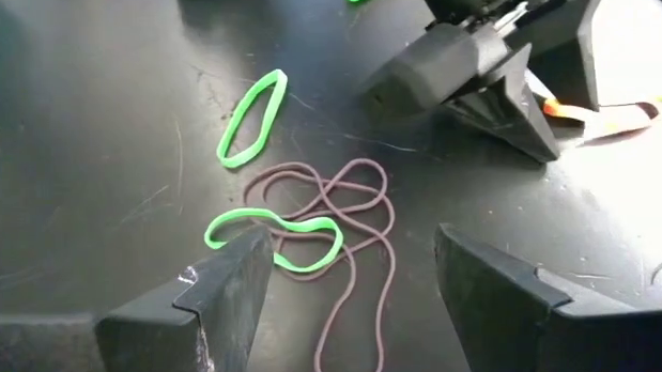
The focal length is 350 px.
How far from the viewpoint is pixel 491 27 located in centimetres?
16.7

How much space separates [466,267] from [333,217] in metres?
0.116

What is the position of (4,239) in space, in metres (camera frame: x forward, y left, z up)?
(0.198, 0.188, -0.031)

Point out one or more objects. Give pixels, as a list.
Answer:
- dark band (353,206)
- green band (236,215)

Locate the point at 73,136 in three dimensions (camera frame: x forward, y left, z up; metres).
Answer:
(0.234, 0.175, 0.034)

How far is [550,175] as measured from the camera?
0.670ft

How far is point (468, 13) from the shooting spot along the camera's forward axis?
0.590 feet

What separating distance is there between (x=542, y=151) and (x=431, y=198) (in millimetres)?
70

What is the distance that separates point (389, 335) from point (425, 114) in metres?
0.138

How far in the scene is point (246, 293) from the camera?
0.081 meters

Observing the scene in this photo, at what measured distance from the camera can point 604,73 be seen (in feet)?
0.793

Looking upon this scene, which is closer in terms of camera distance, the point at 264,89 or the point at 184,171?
the point at 184,171

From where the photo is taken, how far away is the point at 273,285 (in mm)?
179

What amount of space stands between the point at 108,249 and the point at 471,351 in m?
0.191

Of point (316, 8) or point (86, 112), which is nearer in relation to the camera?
point (86, 112)

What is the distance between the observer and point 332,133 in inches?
8.87

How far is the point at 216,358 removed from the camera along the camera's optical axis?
65 millimetres

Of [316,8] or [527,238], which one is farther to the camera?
[316,8]
